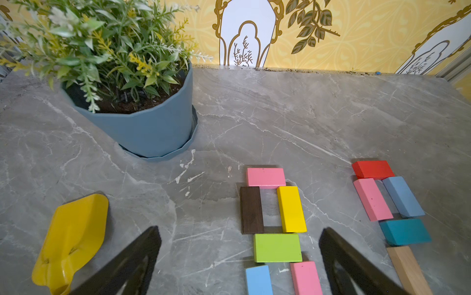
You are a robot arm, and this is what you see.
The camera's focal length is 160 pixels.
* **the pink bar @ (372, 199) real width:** 3.5 centimetres.
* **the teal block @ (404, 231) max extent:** 6.3 centimetres.
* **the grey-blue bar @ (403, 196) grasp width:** 3.4 centimetres.
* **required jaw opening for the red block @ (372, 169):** 3.1 centimetres.
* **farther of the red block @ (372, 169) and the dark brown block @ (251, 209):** The red block.
